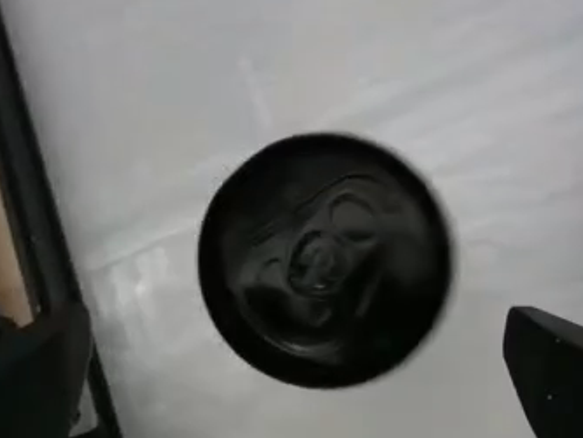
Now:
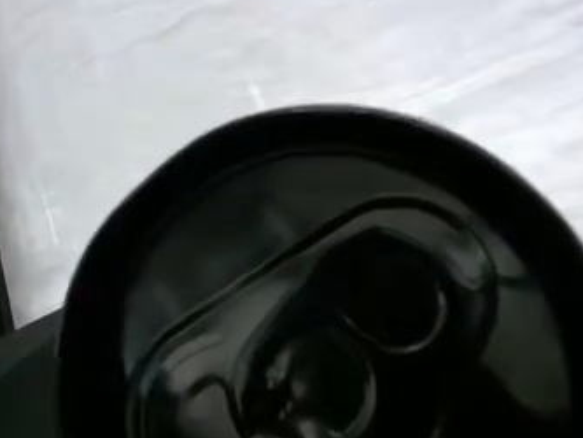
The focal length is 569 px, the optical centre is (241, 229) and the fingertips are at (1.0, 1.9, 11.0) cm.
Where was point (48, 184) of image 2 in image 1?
[97, 168]
